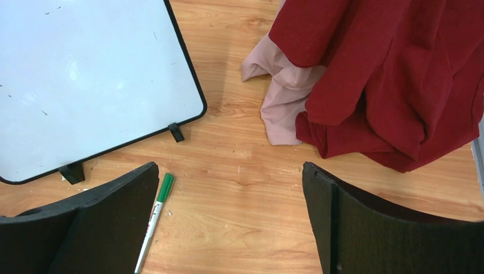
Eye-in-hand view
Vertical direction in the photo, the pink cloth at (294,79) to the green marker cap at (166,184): down.
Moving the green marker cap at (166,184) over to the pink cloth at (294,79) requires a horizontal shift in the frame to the right.
